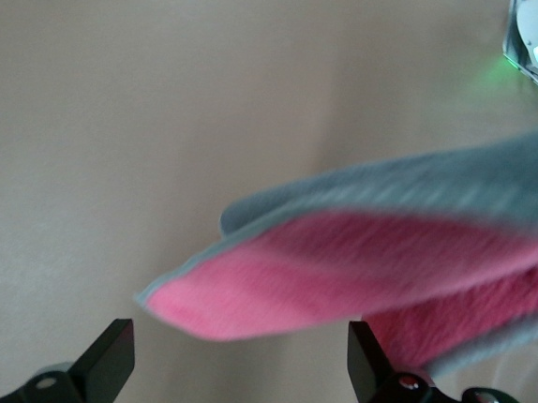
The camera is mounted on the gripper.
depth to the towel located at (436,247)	15.6 centimeters.
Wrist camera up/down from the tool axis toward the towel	Up.
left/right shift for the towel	8.4 centimeters to the right.
